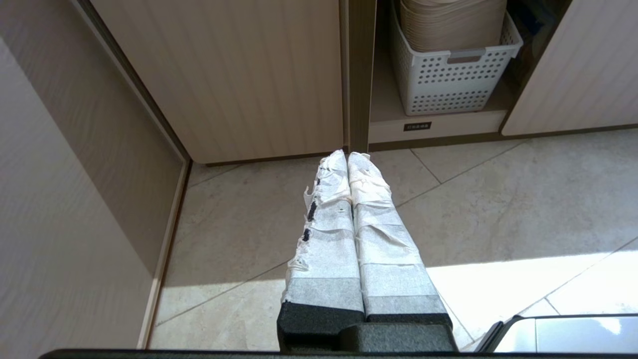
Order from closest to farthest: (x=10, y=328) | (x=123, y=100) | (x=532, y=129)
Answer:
(x=10, y=328) → (x=123, y=100) → (x=532, y=129)

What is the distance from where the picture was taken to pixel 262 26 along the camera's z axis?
1.921 ft

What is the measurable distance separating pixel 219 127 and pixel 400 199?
49.2 centimetres

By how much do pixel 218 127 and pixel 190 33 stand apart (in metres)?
0.247

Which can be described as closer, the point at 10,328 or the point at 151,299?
the point at 10,328

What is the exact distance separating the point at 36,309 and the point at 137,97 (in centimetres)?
46.0

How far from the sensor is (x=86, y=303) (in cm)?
53.0

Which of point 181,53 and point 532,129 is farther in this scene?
point 532,129

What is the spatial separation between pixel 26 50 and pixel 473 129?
0.931 metres

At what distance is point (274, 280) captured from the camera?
2.425ft

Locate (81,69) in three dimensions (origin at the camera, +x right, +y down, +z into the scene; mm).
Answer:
(-417, -203, 558)

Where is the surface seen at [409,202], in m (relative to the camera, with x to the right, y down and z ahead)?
(0.229, 0.046, 0.828)

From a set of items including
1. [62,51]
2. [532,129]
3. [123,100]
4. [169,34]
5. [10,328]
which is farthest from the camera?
[532,129]

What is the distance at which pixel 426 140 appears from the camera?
899mm

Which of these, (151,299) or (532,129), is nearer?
(151,299)

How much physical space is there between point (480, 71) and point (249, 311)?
0.773 meters

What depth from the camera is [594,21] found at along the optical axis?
1.988ft

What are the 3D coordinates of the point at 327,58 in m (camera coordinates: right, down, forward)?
(0.014, -0.254, 0.649)

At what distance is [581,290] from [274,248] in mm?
672

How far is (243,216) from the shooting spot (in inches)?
33.20

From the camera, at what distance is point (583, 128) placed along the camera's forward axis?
90.4cm

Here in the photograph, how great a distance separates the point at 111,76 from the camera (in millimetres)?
636

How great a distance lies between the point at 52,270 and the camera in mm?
471
